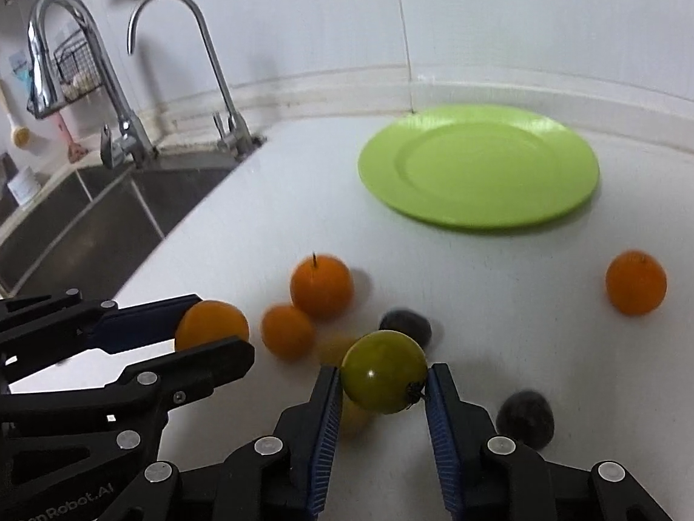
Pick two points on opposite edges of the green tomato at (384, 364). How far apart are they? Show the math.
True size ≈ 2.6 cm
Edge pixels: (373, 412), (392, 331)
Size in pixels = √((392 − 373)² + (412 − 331)²) = 83 px
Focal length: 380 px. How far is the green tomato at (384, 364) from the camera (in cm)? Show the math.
Distance = focal length × true size / size in pixels = 380 × 2.6 / 83 = 11.9 cm
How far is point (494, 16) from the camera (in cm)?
32.3
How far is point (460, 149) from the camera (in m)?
0.346
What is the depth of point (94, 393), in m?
0.078
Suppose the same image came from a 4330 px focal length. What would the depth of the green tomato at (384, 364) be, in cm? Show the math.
Distance = focal length × true size / size in pixels = 4330 × 2.6 / 83 = 135.6 cm
